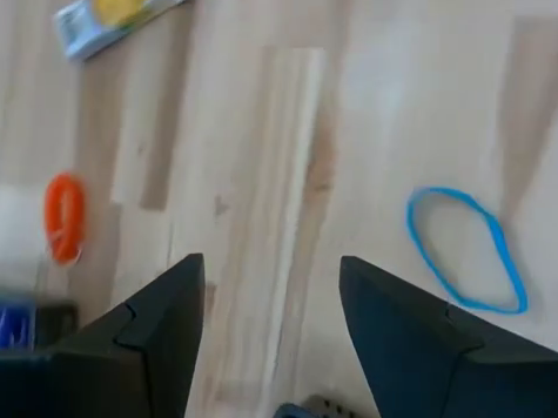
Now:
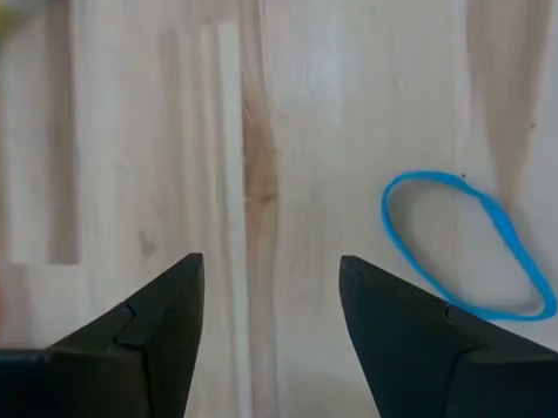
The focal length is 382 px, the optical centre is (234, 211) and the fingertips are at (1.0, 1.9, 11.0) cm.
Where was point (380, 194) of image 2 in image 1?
[408, 199]
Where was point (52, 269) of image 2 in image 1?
[142, 212]
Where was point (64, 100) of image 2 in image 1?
[176, 83]
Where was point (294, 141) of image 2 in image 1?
[351, 147]
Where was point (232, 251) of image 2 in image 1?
[286, 223]
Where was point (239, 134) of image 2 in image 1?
[309, 134]
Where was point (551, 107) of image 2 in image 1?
[556, 158]
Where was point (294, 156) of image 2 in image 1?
[349, 159]
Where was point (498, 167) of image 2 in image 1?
[505, 194]
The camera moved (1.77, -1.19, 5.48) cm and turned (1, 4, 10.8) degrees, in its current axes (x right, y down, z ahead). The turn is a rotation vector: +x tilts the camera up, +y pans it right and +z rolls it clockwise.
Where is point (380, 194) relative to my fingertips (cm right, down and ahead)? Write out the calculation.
Match in image 1: (408, 199)
Lens distortion: small
With the camera's turn undone = (408, 199) rotated by (-1, -4, -10.8) degrees = (372, 177)
Shift in y = 177 - 194 = -17 px
Pixels from centre = 177 - 211 = -34 px
Depth = (focal length * move down - pixels from centre * move ahead) / shift = (382 * (-1.19) - (-34) * 5.48) / (-17) = (-454.58 - (-186.32)) / (-17) = -268.26 / (-17) = 15.8 cm
Right of the camera = (x - centre x) * depth / focal length = (380 - 234) * 15.8 / 382 = 6.0 cm
Down from the camera = (y - centre y) * depth / focal length = (194 - 211) * 15.8 / 382 = -0.7 cm
Offset = (right, down, depth) - fingertips = (6.0, -0.7, 15.8) - (1.0, 1.9, 11.0) = (5.0, -2.6, 4.8) cm
Between the fingers? no
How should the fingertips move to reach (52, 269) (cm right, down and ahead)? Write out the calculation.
Match in image 1: (142, 212)
Lens distortion: small
With the camera's turn undone = (142, 212) rotated by (-1, -4, -10.8) degrees = (116, 239)
Shift in x = 116 - 52 = 64 px
Pixels from centre = 116 - 234 = -118 px
Depth = (focal length * move right - pixels from centre * move ahead) / shift = (382 * 1.77 - (-118) * 5.48) / 64 = (676.14 - (-646.64)) / 64 = 1322.78 / 64 = 20.7 cm
Right of the camera = (x - centre x) * depth / focal length = (52 - 234) * 20.7 / 382 = -9.9 cm
Down from the camera = (y - centre y) * depth / focal length = (269 - 211) * 20.7 / 382 = 3.1 cm
Offset = (right, down, depth) - fingertips = (-9.9, 3.1, 20.7) - (1.0, 1.9, 11.0) = (-10.9, 1.2, 9.7) cm
Between the fingers? no
